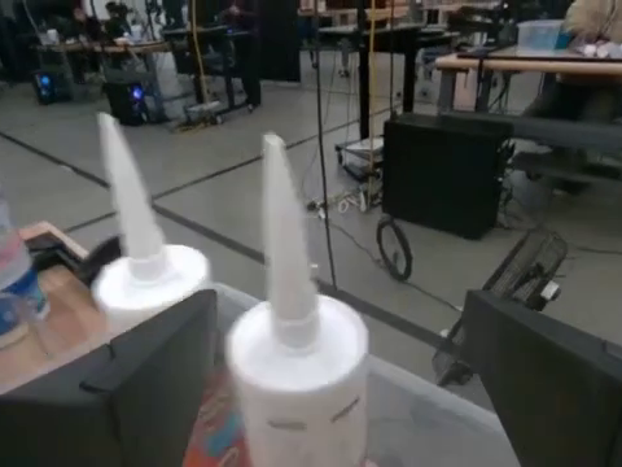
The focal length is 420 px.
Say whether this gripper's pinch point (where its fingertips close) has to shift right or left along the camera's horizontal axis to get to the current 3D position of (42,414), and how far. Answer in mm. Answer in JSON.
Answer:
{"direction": "left", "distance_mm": 37}

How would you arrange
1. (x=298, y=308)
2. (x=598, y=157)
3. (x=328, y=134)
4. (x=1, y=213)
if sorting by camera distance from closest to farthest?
(x=298, y=308) < (x=1, y=213) < (x=598, y=157) < (x=328, y=134)

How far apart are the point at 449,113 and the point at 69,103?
215.00 inches

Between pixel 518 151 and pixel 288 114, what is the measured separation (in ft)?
8.828

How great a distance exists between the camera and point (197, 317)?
0.089m

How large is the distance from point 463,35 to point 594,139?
1.050 m

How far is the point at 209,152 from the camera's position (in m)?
3.733

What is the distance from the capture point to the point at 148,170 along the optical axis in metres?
3.432

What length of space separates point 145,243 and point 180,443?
0.105m

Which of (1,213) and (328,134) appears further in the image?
(328,134)

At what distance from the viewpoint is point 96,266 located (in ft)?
1.823

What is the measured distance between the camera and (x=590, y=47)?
6.906ft

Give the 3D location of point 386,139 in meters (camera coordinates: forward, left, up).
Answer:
(2.287, -0.409, 0.508)

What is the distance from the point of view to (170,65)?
4.926 metres

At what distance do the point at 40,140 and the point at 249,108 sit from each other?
2.260 m

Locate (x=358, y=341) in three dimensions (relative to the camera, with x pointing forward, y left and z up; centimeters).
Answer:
(14.8, -1.7, -3.8)

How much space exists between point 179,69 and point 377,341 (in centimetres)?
441.8

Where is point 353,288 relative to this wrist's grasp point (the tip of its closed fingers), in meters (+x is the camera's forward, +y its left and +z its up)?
(1.859, -0.187, -0.238)

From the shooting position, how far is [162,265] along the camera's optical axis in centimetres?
17.7

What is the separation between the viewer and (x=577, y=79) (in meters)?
2.330

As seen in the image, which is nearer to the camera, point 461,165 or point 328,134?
point 461,165

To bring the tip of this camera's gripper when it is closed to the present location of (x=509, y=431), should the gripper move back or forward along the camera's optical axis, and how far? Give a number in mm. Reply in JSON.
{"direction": "back", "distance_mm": 21}

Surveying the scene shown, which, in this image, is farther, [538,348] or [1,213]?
[1,213]

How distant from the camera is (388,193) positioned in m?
2.425

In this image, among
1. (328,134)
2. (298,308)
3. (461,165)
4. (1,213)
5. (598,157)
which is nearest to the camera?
(298,308)

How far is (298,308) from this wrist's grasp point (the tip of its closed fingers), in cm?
3.3

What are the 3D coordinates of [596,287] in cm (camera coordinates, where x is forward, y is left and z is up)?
(185.7, -125.8, -23.7)
